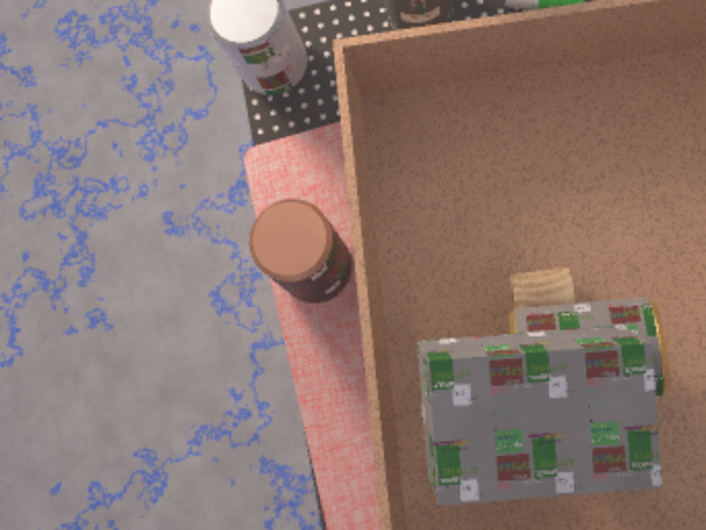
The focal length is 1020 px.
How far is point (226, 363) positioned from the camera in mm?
1870

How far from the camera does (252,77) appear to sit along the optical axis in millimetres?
901

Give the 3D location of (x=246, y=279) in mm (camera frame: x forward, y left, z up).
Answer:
(1894, 198, -24)

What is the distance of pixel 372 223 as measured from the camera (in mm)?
892

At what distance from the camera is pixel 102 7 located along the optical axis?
2.041 meters

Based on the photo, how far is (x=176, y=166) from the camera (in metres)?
1.954

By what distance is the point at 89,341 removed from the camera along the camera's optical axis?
6.276 feet

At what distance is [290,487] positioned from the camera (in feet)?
5.958

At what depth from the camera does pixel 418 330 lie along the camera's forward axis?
88.7cm

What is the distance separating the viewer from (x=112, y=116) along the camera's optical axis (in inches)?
78.42
